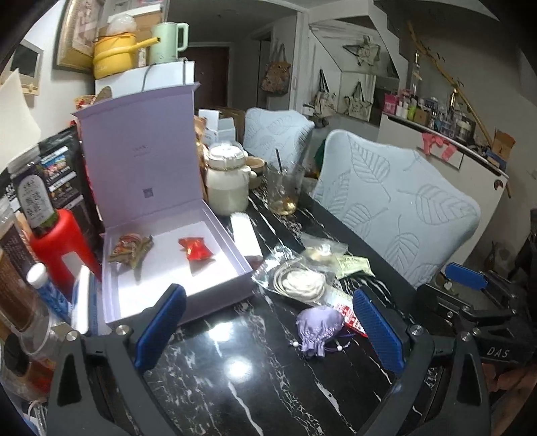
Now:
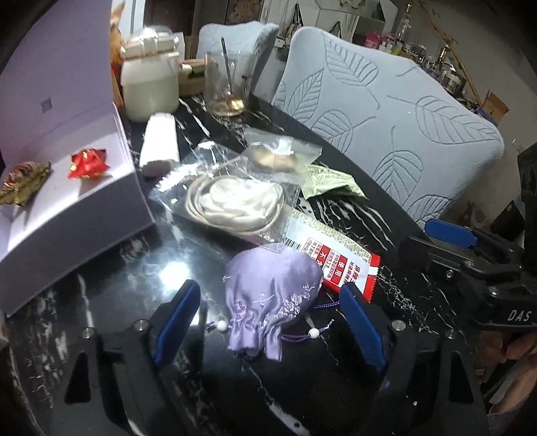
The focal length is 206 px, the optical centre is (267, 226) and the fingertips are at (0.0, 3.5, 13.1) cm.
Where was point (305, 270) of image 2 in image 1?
[335, 317]
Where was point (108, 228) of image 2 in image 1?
[227, 296]
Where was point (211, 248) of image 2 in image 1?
[288, 308]
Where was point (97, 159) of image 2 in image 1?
[206, 249]
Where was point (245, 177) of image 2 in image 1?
[304, 269]
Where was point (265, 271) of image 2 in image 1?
[318, 317]
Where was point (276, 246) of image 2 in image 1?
[322, 306]
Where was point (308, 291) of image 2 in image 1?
[337, 326]
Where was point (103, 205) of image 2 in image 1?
[228, 286]
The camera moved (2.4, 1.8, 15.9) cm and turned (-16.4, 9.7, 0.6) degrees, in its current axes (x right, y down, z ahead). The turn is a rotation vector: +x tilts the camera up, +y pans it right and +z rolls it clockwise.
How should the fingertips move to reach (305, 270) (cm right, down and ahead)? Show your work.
Match in image 1: (335, 317)
Lens distortion: too large to triangulate
Depth ~ 12.3 cm
Right of the camera = (x - centre x) * depth / focal length = (305 - 267) * 12.3 / 206 = 2.3 cm
Down from the camera = (y - centre y) * depth / focal length = (270 - 226) * 12.3 / 206 = 2.6 cm
Offset = (right, down, depth) - fingertips = (2.3, 2.6, 12.3) - (0.0, 3.5, 13.1) = (2.3, -0.9, -0.8) cm
Is that point where the fingertips would close? maybe
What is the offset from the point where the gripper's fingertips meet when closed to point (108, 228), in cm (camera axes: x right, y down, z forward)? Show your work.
Match in image 1: (227, 296)
Lens distortion: too large to triangulate
Depth ~ 12.6 cm
Right of the camera ~ -12.4 cm
Down from the camera ~ 0.2 cm
Offset = (right, down, depth) - fingertips = (-12.4, 0.2, 12.6) - (0.0, 3.5, 13.1) = (-12.4, -3.3, -0.5) cm
Is that point where the fingertips would close? no
